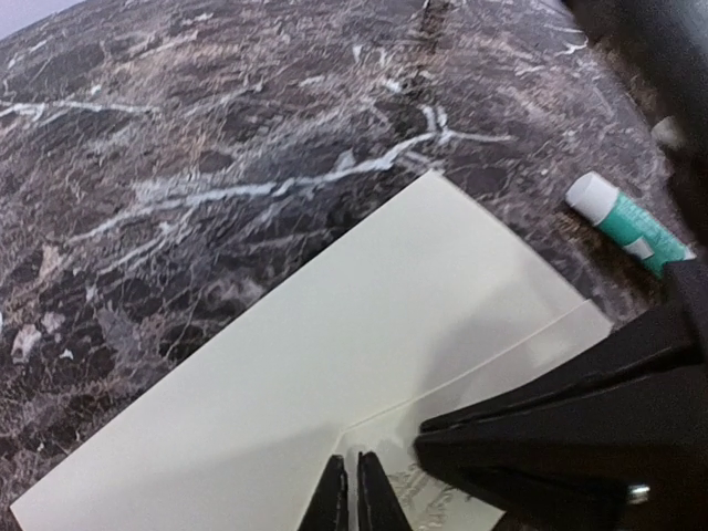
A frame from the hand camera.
Seen from the camera, which is farther off, the cream envelope at <333, 333> or the glue stick at <625, 219>? glue stick
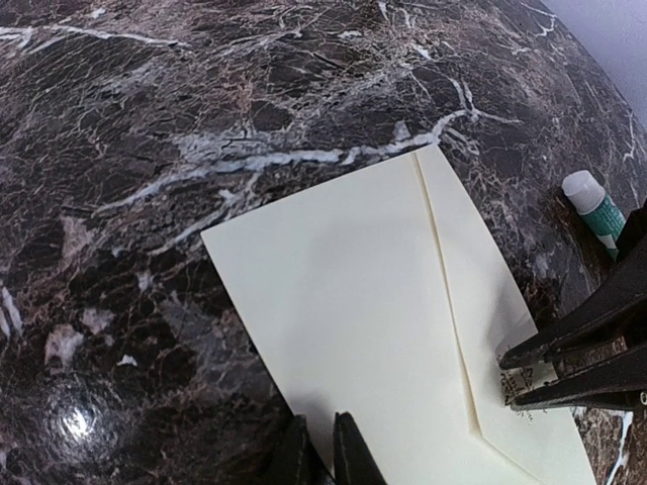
Seen from the camera, which is farther off, the white cap at <582, 189> or the spot at <165, 427>? white cap at <582, 189>
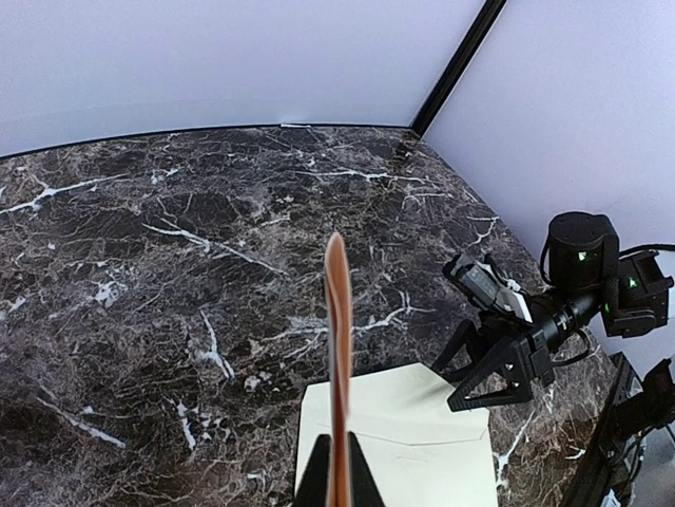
Seen from the camera, which is farther off, the spot at <424, 134> or the spot at <407, 423>? spot at <424, 134>
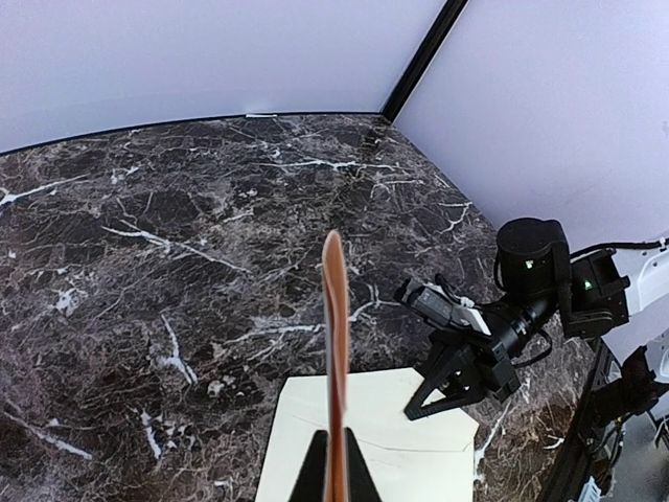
Seen from the camera, which is farther off, the spot at <75, 377> or the spot at <69, 51>? spot at <69, 51>
